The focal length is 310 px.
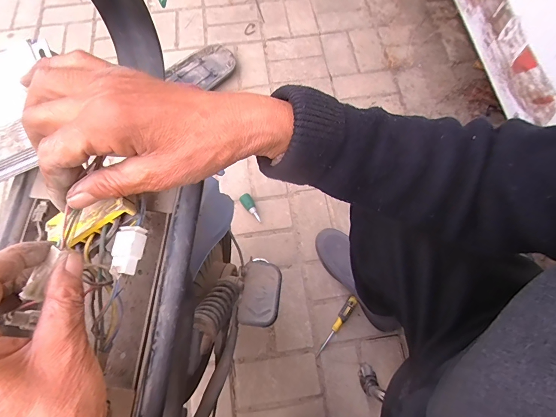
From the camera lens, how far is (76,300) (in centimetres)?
18.5

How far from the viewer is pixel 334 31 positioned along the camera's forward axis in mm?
1098

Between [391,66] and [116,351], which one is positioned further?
[391,66]

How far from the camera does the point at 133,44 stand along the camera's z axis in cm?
30.5

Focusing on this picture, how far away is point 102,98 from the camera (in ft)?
0.569

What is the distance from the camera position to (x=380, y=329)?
756mm

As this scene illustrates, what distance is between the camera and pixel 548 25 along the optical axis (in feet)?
1.885

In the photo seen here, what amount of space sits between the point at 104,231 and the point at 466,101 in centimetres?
111.0

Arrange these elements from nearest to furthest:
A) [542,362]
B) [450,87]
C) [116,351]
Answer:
[542,362] < [116,351] < [450,87]

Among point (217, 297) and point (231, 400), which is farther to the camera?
point (231, 400)

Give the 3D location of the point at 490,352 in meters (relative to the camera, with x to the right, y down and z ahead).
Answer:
(0.150, 0.102, 0.221)

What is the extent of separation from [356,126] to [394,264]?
8.77 inches

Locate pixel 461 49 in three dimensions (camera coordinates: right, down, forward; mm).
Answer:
(620, -537, 1057)

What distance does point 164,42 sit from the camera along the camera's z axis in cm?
108.9

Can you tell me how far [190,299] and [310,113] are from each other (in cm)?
19.4

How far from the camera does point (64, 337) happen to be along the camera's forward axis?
17.2 centimetres

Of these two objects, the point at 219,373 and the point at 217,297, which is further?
the point at 219,373

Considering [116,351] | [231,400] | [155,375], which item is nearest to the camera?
[155,375]

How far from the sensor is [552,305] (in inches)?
7.61

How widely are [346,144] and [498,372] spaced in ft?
0.602

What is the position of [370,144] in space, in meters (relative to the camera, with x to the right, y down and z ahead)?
(0.068, -0.048, 0.233)

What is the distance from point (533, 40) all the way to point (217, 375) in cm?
87.7

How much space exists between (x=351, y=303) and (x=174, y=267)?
595 millimetres
